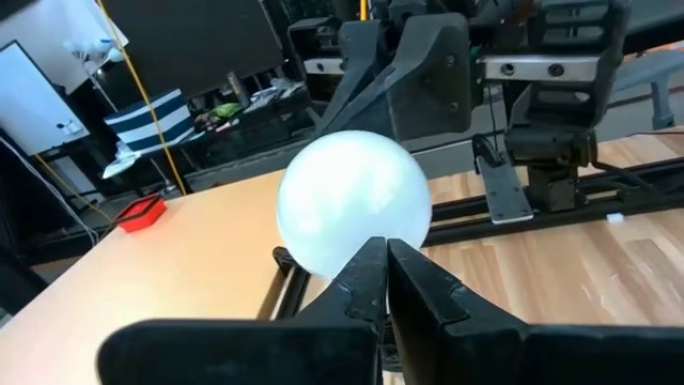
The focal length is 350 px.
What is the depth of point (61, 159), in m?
3.450
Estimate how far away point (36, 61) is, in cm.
316.3
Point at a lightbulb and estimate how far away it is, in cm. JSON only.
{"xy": [355, 191], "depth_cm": 11.9}
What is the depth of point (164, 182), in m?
3.541
